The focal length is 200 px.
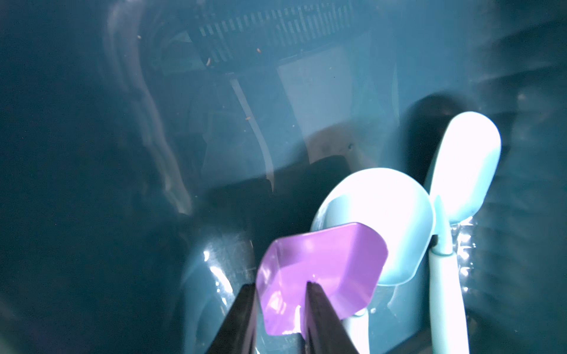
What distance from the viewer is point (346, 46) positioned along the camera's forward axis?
107 mm

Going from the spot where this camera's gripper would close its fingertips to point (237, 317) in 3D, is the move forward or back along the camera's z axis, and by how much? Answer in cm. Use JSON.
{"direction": "back", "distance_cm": 2.3}

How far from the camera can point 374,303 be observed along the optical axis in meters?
0.166

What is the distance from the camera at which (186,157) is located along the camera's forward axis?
0.100 metres

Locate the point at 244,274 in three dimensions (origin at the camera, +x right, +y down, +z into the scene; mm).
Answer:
(-22, 56, 124)

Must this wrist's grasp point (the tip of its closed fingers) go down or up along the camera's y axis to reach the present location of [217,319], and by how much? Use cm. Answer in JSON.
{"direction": "down", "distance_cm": 3.4}

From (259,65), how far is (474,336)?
29.1 cm

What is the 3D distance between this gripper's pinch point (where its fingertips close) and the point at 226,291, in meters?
0.046

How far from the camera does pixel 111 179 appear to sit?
0.094 metres

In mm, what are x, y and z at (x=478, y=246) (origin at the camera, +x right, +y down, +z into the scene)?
(174, 55, 174)

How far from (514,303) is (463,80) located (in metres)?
0.177

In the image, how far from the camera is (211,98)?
0.096 metres

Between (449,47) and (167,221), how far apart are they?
0.639ft

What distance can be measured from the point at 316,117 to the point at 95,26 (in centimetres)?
10.3

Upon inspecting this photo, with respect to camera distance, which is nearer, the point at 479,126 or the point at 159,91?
the point at 159,91

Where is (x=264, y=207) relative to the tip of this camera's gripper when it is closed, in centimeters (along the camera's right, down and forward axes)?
(-0.9, -3.5, 2.2)

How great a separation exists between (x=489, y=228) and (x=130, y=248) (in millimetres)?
259

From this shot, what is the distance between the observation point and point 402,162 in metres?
0.137

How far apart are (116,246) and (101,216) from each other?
0.053 ft

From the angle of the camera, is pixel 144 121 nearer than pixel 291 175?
Yes

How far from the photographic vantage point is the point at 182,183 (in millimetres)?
102

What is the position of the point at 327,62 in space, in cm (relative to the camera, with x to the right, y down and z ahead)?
(2.5, -5.9, 10.6)

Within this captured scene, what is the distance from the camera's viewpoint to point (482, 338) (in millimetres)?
187

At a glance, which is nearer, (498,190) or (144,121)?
(144,121)

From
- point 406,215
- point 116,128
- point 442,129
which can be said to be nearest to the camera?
point 116,128

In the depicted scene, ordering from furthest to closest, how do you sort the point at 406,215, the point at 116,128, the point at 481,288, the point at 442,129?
the point at 481,288 → the point at 442,129 → the point at 406,215 → the point at 116,128

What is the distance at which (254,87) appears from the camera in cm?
10.0
